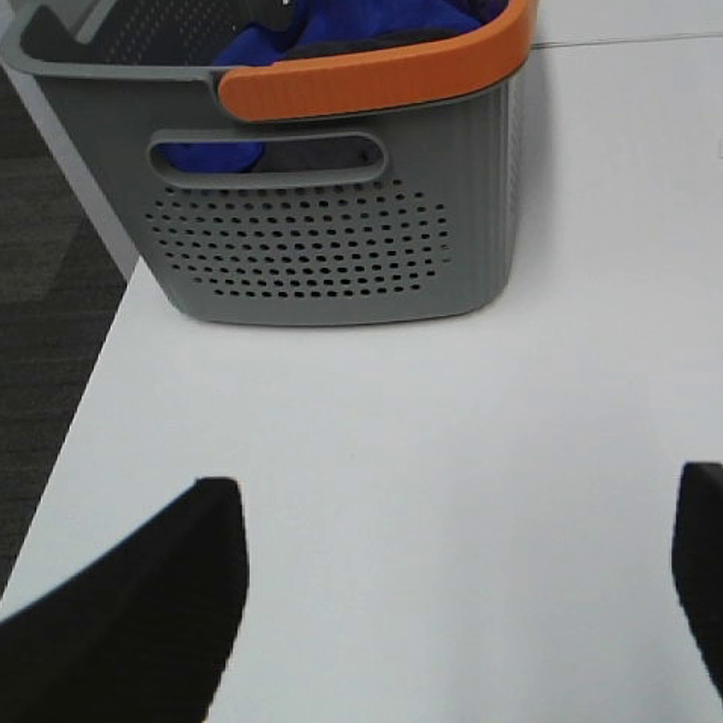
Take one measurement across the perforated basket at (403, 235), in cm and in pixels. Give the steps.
Real span ≈ 22.9 cm
Edge pixels: (85, 161), (516, 161)
Apparent span = 516 - 85 = 431 px
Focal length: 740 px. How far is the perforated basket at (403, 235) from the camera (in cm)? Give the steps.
Depth = focal length * real span / apparent span = 740 * 22.9 / 431 = 39.3 cm
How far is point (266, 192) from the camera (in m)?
0.391
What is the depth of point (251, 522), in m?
0.401
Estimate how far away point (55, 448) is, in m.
1.269
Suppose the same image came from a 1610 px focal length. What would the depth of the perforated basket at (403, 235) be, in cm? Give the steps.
Depth = focal length * real span / apparent span = 1610 * 22.9 / 431 = 85.5 cm
